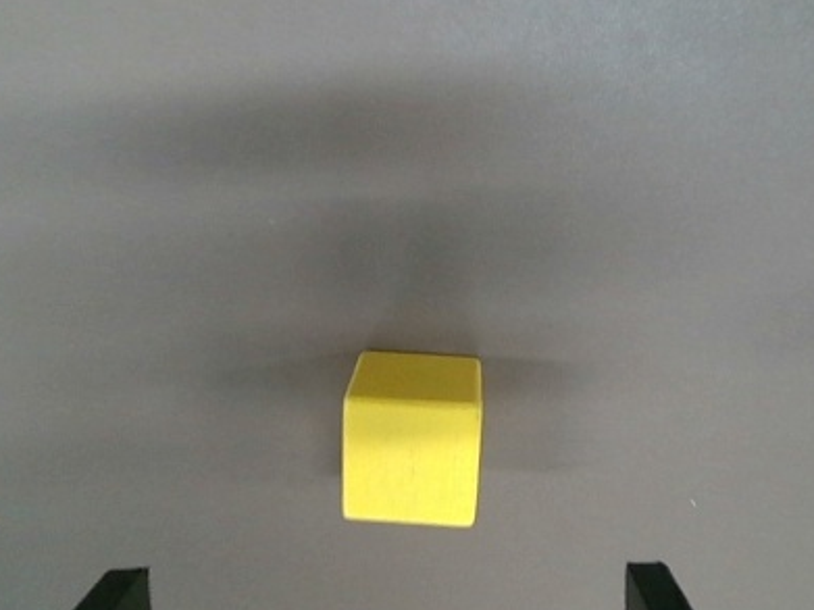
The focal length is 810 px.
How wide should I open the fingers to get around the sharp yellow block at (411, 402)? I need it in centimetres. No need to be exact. About 5 cm
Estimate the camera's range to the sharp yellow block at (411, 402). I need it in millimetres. About 286 mm
